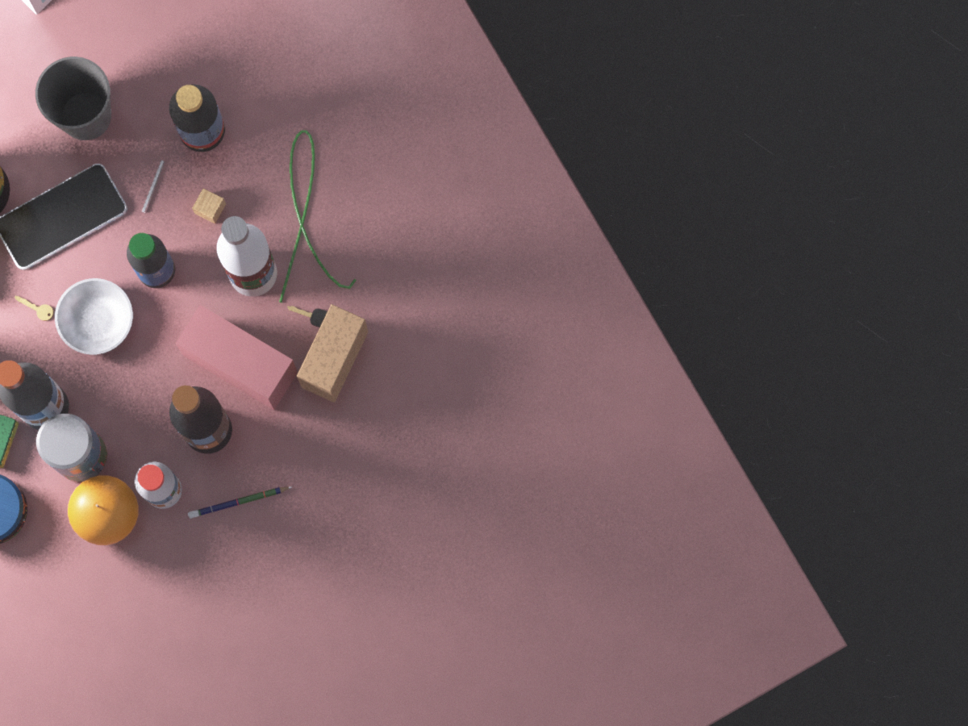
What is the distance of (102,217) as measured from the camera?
295.7 cm

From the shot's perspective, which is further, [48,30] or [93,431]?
[48,30]

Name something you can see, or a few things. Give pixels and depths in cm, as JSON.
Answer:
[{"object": "bowl", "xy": [93, 316], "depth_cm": 293.8}]

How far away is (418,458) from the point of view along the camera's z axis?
291.1cm

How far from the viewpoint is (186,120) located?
113.09 inches

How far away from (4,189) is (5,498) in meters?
0.387

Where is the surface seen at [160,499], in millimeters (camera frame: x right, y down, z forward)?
(-385, 163, 2824)

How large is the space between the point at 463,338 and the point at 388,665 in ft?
1.355

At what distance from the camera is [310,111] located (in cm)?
299.1

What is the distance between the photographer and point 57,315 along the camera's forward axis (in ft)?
9.567

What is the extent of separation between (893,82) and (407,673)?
140.5cm

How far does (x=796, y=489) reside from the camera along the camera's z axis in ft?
11.878

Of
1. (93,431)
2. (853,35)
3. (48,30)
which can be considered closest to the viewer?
(93,431)

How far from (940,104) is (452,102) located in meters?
1.062

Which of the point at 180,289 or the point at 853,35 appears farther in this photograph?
the point at 853,35

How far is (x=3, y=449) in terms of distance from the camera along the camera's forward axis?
2886 millimetres

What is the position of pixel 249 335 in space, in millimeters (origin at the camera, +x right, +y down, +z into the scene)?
(-282, -33, 2852)

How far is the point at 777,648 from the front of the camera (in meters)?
2.870
